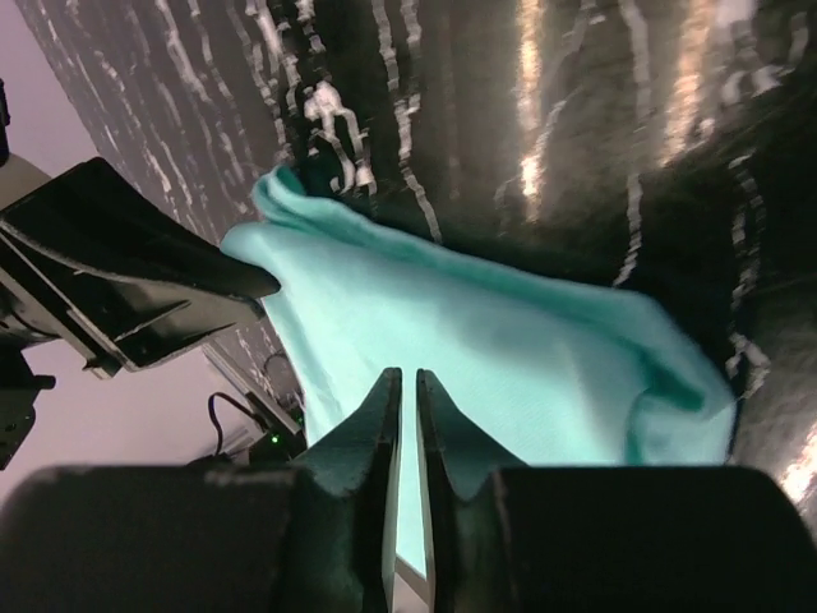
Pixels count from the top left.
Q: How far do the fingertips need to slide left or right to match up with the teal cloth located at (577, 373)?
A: 46 millimetres right
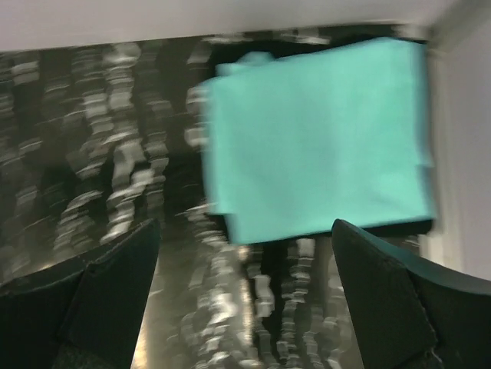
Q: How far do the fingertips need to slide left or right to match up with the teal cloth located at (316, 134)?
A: 83 millimetres right
